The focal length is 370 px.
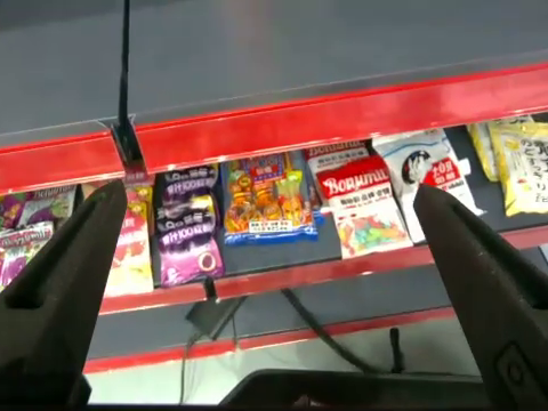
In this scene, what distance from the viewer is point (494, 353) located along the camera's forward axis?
9.2 centimetres

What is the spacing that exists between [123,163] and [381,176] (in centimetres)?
48.8

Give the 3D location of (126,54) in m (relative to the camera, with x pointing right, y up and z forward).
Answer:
(-0.131, 0.133, 0.320)

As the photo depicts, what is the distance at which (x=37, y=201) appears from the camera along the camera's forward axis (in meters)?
0.717

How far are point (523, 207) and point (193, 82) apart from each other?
0.639 metres

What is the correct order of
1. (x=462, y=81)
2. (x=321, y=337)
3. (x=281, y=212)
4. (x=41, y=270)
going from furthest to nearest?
(x=321, y=337), (x=281, y=212), (x=462, y=81), (x=41, y=270)

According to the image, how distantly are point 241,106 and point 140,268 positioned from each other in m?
0.449

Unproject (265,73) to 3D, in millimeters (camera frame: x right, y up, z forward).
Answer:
(-7, 103, 294)

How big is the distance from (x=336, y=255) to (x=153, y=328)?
576 mm

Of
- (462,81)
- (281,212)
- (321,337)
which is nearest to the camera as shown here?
(462,81)

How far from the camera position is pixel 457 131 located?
770mm

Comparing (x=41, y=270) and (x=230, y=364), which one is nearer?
(x=41, y=270)

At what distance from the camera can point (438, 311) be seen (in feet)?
3.309

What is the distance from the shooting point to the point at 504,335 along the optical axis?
8.9cm

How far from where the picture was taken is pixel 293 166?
698mm

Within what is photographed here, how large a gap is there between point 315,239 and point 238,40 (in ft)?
1.344

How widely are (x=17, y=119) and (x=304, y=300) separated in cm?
84.1

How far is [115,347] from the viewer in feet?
3.074

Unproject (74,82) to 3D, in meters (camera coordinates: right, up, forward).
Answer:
(-0.166, 0.102, 0.299)

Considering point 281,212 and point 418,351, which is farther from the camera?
point 418,351

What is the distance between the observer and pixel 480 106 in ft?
1.022

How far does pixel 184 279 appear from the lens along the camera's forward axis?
0.627 m

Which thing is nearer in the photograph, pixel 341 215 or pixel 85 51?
pixel 85 51
